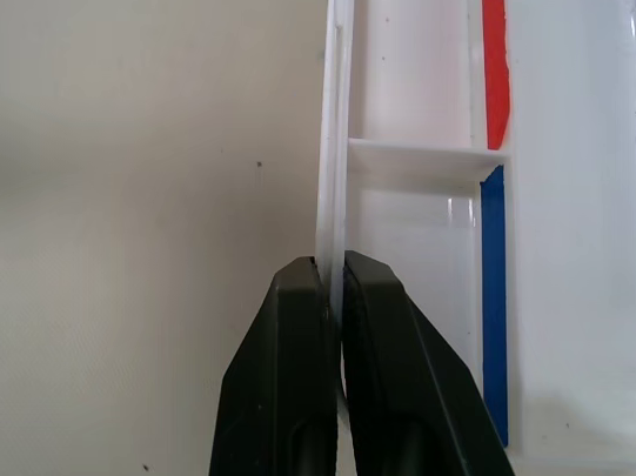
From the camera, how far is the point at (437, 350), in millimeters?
About 69 millimeters.
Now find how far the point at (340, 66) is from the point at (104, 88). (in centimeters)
Around 7.5 centimeters, point to point.
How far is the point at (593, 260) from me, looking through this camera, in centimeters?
11.6 centimeters.
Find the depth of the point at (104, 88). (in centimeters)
13.4 centimeters.
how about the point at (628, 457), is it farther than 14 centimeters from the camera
Nope.
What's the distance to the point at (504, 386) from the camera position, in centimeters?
Maybe 10.8 centimeters.
